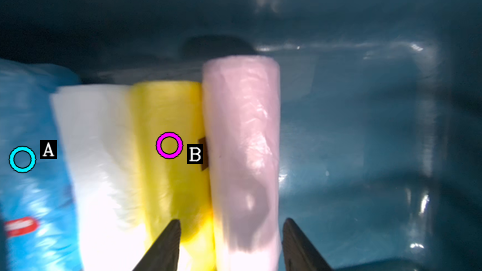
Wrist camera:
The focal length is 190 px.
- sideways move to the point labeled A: Left by 0.11 m.
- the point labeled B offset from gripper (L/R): Left by 0.03 m.
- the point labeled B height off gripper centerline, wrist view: Up by 0.03 m.
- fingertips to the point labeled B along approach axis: 0.02 m.
